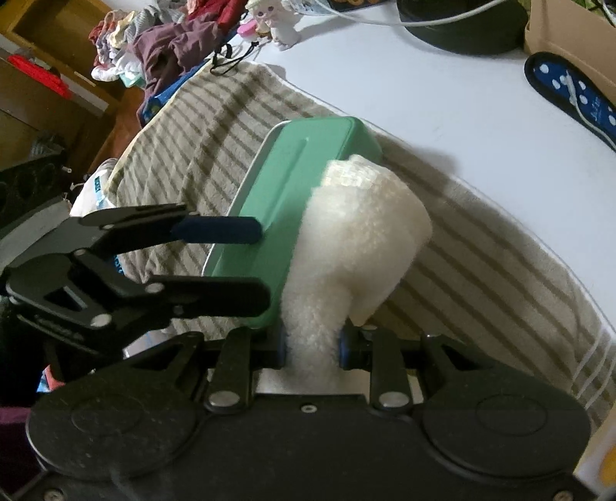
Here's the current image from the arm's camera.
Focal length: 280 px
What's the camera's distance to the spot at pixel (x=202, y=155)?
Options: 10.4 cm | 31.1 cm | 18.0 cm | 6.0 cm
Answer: 31.1 cm
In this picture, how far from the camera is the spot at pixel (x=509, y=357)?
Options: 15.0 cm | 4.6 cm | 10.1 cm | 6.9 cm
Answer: 15.0 cm
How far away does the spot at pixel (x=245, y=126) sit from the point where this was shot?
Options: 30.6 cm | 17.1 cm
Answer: 30.6 cm
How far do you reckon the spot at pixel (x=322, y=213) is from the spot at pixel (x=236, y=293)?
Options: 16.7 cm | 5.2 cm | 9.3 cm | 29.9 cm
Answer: 5.2 cm
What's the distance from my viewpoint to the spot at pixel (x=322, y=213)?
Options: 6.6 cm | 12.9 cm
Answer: 12.9 cm
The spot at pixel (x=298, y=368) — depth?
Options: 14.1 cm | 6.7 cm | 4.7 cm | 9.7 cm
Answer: 9.7 cm
